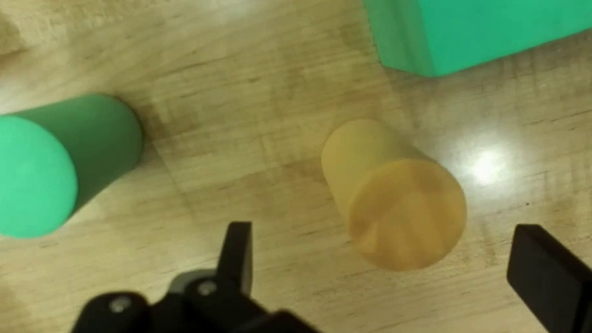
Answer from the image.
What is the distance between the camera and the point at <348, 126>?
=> Approximately 20.9cm.
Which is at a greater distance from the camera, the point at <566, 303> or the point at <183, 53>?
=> The point at <183, 53> lies farther out.
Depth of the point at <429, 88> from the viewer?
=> The camera is 21.5cm from the point at <429, 88>.
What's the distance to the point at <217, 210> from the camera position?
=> Roughly 22.6cm from the viewpoint.
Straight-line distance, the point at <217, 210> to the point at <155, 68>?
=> The distance is about 7.0cm.
